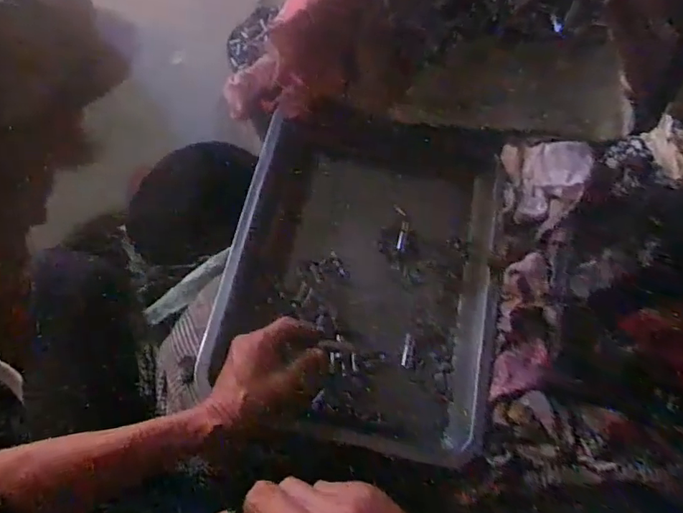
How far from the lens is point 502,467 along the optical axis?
520 millimetres

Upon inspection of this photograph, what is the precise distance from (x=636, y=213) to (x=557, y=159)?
0.119 metres

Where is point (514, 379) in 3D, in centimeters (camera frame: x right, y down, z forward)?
(16.7, 12.0, 54.8)

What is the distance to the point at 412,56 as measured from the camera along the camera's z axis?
69.2cm

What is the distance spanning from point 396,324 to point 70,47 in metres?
0.961

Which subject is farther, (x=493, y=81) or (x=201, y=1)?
(x=201, y=1)

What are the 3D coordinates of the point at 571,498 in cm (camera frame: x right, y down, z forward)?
(19.9, 21.1, 49.6)

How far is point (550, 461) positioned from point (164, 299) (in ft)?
1.500

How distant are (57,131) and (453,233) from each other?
90.6 cm

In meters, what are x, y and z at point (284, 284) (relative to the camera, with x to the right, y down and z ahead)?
(-0.064, 0.031, 0.607)

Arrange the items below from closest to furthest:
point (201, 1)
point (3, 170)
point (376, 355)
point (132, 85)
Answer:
point (376, 355) → point (3, 170) → point (132, 85) → point (201, 1)

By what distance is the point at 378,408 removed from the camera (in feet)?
1.869

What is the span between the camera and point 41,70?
108.3 cm

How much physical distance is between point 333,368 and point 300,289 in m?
0.093

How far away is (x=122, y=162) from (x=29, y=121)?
210mm

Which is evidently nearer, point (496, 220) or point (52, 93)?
point (496, 220)

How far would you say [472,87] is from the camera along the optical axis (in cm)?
67.8

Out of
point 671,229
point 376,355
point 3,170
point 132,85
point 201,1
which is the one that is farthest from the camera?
point 201,1

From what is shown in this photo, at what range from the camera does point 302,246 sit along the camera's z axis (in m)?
0.624

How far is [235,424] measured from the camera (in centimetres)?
47.2

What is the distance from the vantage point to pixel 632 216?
20.64 inches

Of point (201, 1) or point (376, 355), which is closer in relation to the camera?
point (376, 355)

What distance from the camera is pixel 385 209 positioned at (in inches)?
26.14
